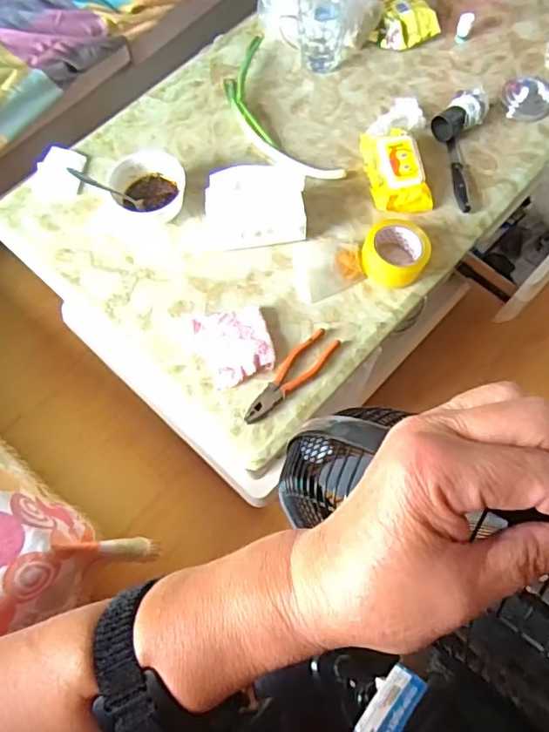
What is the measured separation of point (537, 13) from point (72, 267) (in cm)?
110.3

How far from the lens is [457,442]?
202 millimetres

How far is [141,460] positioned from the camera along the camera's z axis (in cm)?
129.2

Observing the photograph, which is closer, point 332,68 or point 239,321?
point 239,321

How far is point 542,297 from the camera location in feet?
4.63

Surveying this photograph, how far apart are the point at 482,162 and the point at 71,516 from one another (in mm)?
1003

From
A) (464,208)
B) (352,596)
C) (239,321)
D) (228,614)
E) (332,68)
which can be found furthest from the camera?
(332,68)

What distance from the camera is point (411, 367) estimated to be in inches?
54.18

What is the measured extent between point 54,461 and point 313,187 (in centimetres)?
92.8

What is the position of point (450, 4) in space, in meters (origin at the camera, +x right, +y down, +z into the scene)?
(0.379, -0.777, 1.212)

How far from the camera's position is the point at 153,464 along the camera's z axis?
1291mm

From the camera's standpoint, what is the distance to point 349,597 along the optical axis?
20.5 cm

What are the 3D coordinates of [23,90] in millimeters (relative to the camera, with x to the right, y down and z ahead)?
(-573, -629, 1285)

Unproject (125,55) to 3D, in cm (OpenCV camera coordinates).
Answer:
(-37.9, -79.2, 143.8)

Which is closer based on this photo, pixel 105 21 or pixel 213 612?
pixel 213 612

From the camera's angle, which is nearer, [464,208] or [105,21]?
[464,208]

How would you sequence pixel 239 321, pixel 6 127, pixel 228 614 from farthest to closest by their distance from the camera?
pixel 6 127, pixel 239 321, pixel 228 614

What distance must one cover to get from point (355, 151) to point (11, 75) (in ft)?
2.69

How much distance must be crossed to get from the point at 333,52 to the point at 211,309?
57.8cm

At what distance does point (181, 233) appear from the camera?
97.2 centimetres

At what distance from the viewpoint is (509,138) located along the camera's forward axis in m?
1.07

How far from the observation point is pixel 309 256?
943 millimetres

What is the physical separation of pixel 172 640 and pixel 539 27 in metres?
1.39
